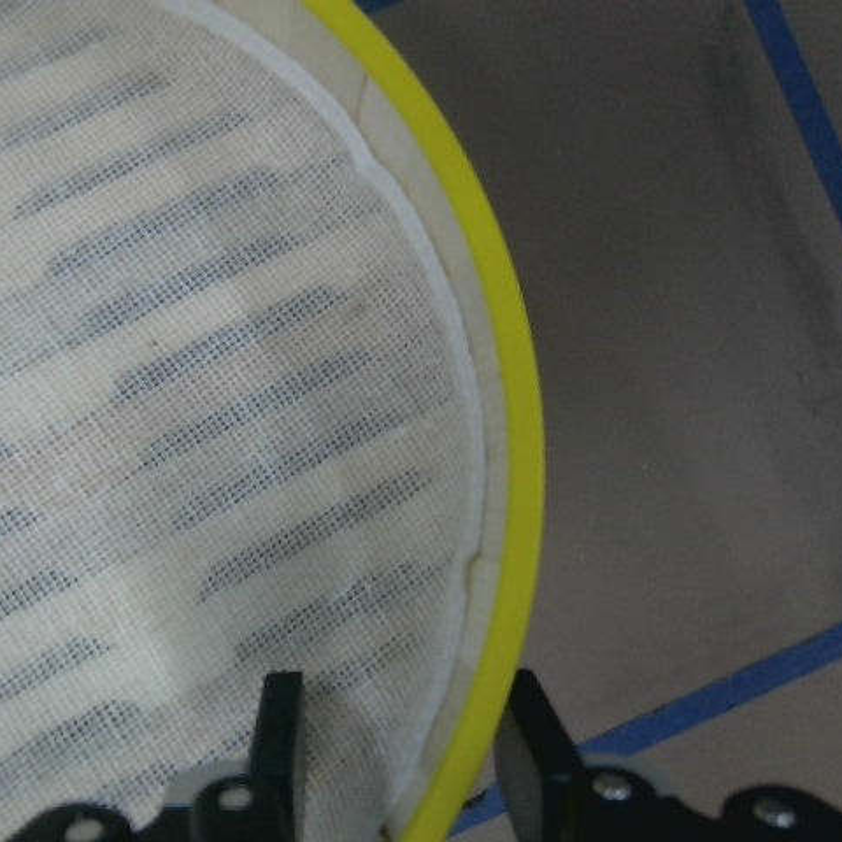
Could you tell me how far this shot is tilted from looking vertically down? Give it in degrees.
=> 7
